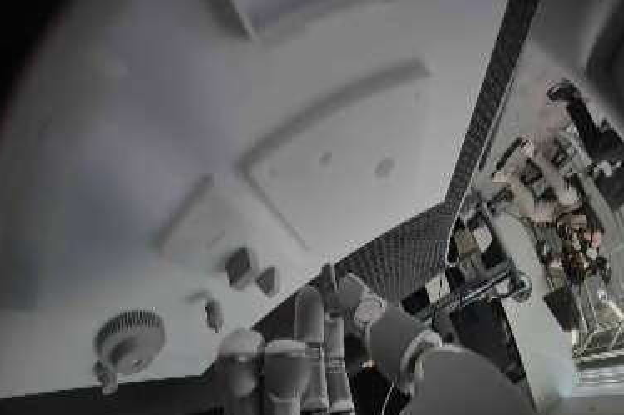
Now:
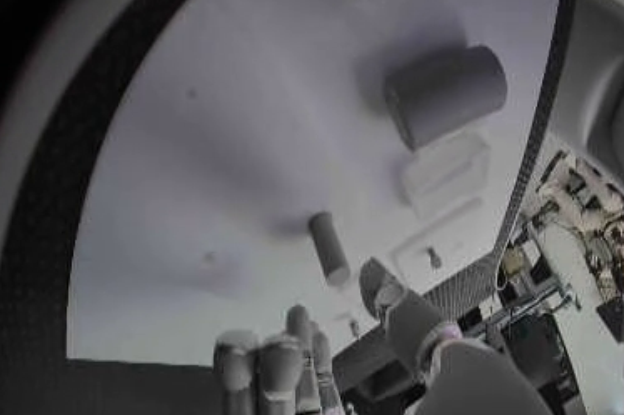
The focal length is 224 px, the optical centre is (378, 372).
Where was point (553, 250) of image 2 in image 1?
[504, 237]
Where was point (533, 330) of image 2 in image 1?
[481, 315]
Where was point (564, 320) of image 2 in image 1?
[512, 306]
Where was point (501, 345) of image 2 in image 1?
[449, 331]
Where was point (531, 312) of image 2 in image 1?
[481, 297]
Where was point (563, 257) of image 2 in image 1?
[514, 245]
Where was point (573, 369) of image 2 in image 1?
[519, 353]
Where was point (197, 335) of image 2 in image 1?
out of view
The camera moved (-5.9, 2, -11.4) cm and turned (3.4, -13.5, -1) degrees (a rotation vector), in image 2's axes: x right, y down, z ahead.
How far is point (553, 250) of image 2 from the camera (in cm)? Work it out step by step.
Match in image 1: (504, 237)
Lens distortion: too large to triangulate
Depth ≈ 230.4 cm
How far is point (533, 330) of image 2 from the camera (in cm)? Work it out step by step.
Match in image 1: (481, 315)
Lens distortion: too large to triangulate
Depth ≈ 96.6 cm
